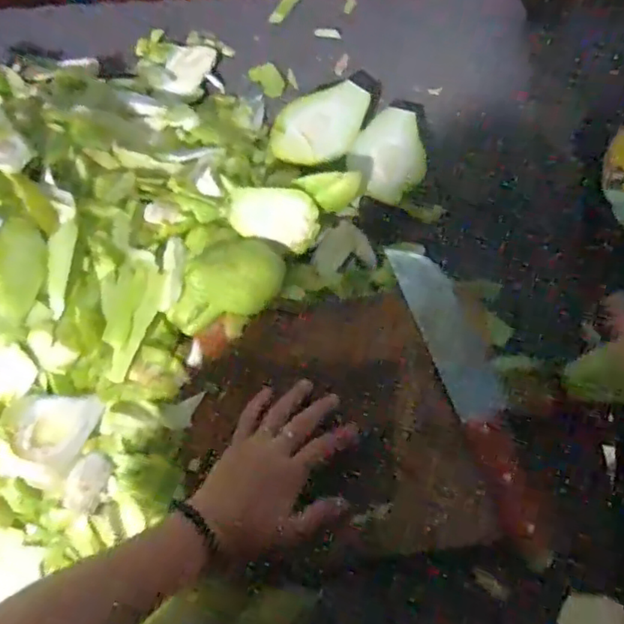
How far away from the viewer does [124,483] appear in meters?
0.527

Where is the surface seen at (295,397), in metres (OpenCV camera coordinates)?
(-0.015, 0.076, 0.531)

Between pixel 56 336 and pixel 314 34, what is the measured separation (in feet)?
1.571

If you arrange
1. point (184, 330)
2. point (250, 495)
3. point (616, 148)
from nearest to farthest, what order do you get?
1. point (250, 495)
2. point (184, 330)
3. point (616, 148)

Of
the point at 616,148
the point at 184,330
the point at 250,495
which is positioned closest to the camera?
the point at 250,495

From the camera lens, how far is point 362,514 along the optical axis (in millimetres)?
518

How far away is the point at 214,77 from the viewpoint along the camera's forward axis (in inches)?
27.65

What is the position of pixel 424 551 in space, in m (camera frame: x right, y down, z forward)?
(0.096, 0.205, 0.511)

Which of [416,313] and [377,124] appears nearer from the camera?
[416,313]

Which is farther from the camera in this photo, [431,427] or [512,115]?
[512,115]

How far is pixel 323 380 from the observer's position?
0.537 meters

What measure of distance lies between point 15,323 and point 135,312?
0.099 metres

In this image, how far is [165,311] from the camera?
54.8 centimetres

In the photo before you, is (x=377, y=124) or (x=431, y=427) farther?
(x=377, y=124)

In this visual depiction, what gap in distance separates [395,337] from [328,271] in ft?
0.316

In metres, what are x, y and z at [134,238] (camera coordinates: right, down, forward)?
(-0.166, -0.068, 0.558)

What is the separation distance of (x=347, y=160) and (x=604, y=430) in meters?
0.352

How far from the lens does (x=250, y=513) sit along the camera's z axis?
1.649ft

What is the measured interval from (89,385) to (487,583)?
1.255ft

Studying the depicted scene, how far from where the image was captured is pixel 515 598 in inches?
19.19

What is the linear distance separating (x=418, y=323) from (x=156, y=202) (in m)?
0.278

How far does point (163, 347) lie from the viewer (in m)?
0.551

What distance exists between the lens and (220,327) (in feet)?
1.867
